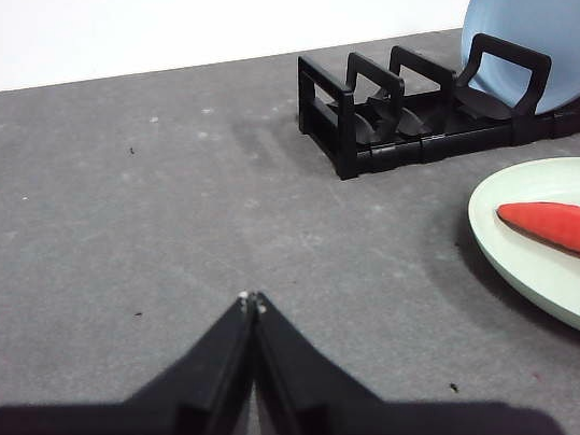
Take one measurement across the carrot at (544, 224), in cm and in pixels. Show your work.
Physical size ≈ 2.4 cm
Endpoints: (541, 238), (551, 203)
Apparent size = √((551 - 541)² + (238 - 203)²) = 36 px
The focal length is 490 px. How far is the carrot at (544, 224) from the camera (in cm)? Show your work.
Depth = focal length · physical size / apparent size = 490 · 2.4 / 36 = 32.7 cm
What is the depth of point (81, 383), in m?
0.264
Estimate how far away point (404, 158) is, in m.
0.435
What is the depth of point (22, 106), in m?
0.641
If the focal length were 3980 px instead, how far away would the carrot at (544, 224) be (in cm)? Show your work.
Depth = focal length · physical size / apparent size = 3980 · 2.4 / 36 = 265.3 cm
